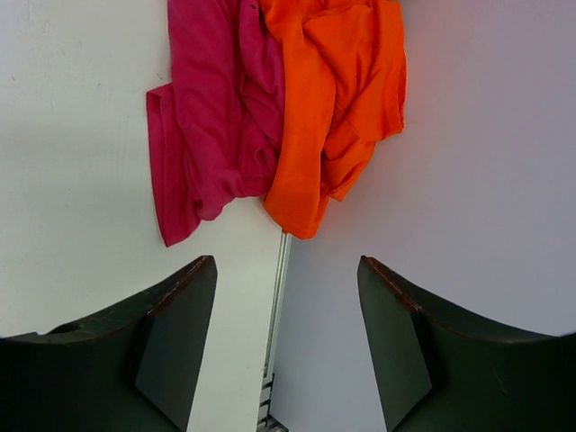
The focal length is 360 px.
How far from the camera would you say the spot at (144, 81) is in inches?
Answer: 12.2
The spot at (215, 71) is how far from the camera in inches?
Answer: 12.7
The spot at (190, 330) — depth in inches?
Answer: 4.4
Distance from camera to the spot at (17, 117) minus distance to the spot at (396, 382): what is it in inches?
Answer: 6.1
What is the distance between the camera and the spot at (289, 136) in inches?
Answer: 13.4
